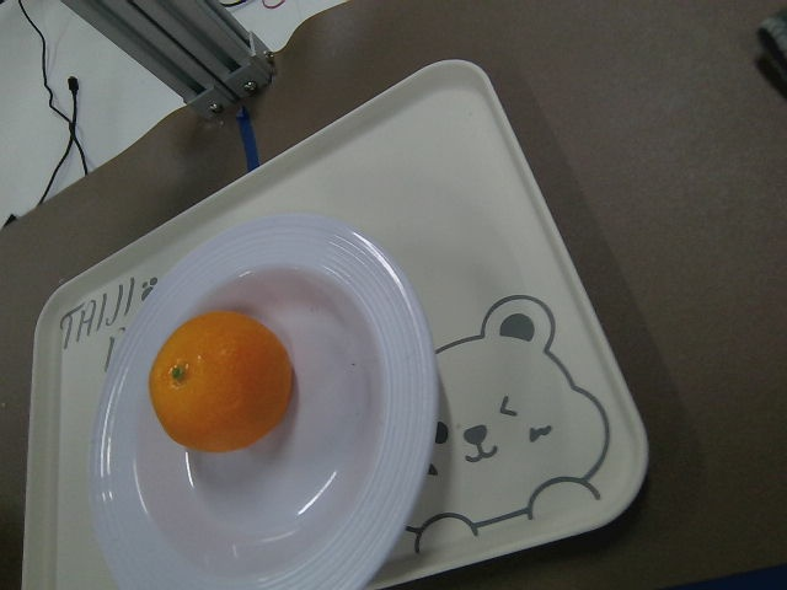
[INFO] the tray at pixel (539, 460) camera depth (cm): 25.3
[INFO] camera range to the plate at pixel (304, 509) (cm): 29.0
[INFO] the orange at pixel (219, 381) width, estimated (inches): 2.6
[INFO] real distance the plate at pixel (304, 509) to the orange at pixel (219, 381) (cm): 8.5
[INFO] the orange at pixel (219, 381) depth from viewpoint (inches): 10.1
